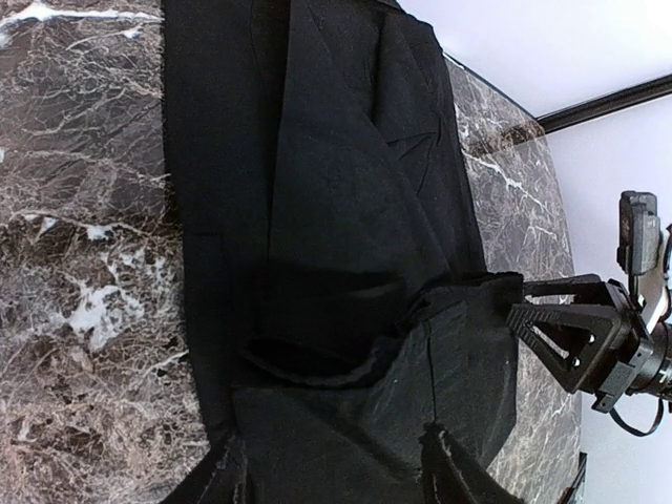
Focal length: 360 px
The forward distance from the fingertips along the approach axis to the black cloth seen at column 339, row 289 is 10.0 cm.
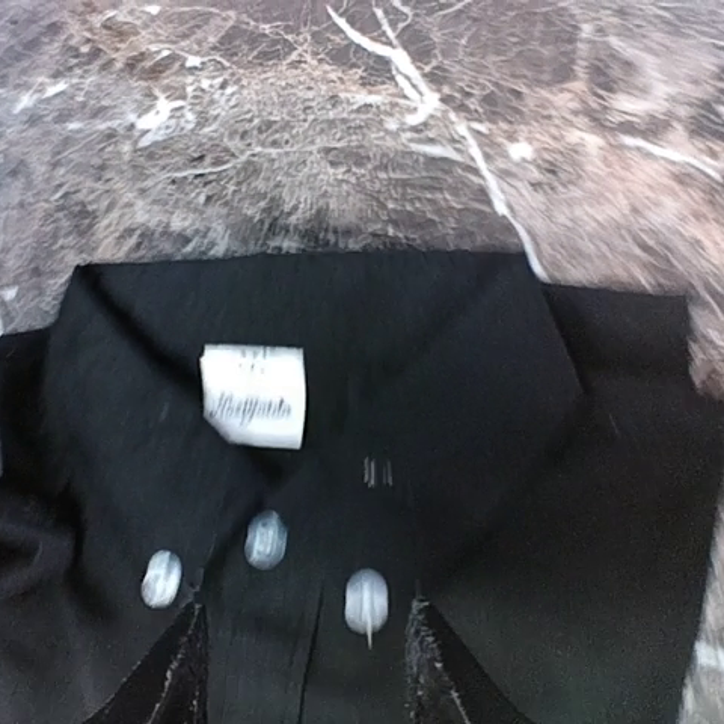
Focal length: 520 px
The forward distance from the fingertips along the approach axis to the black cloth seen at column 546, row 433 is 5.5 cm.
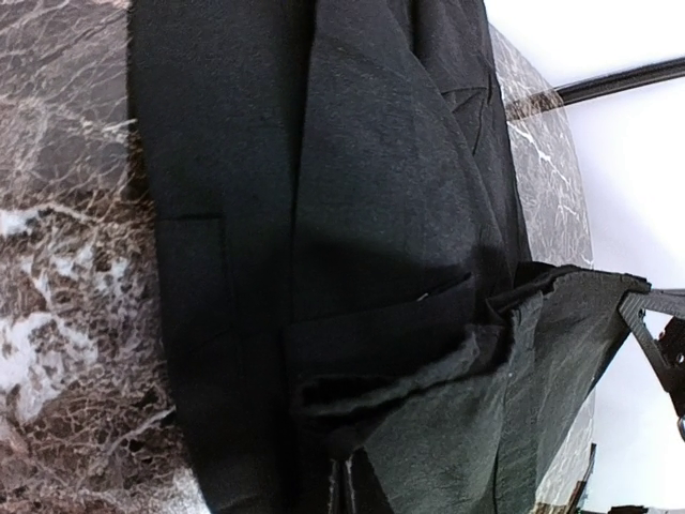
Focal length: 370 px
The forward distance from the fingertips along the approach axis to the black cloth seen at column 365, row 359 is 3.4 cm.
